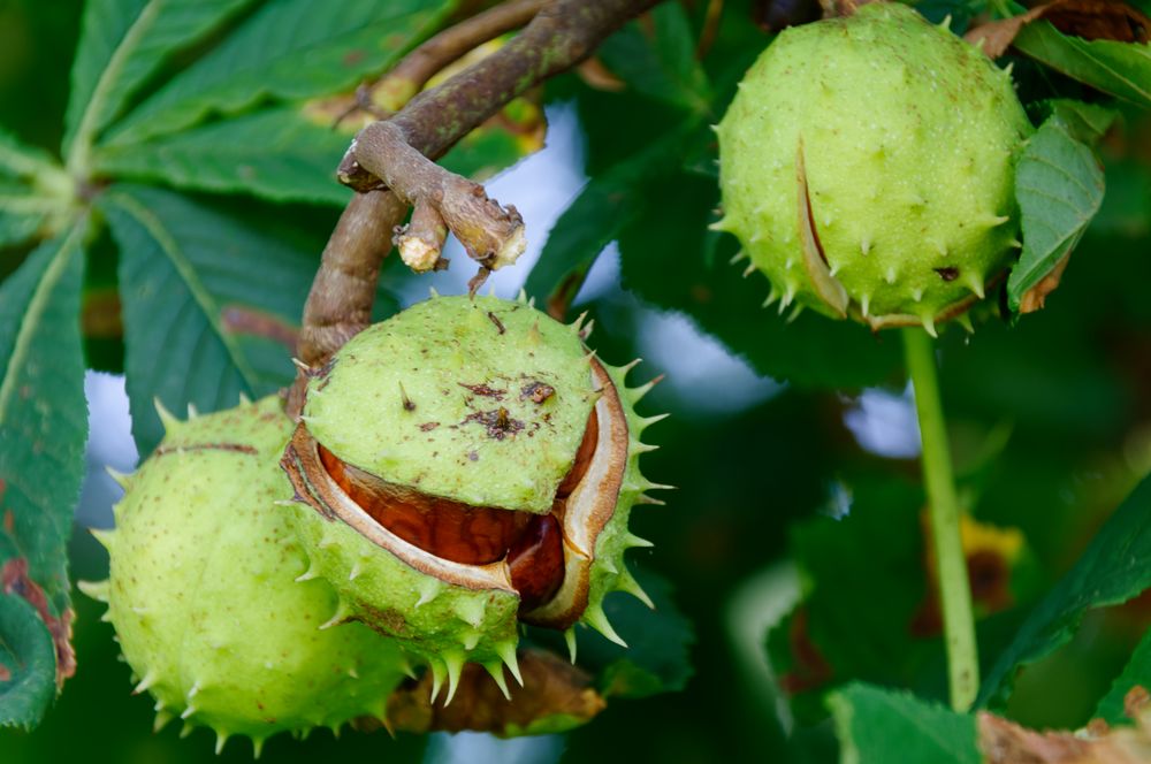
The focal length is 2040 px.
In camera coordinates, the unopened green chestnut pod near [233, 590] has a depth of 12.2 inches.
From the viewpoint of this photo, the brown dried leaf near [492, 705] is 13.7 inches away.
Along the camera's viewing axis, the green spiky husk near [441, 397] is 11.5 inches out.
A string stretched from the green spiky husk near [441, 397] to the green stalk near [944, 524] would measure 4.1 inches.
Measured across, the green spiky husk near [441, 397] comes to 2.2 inches.
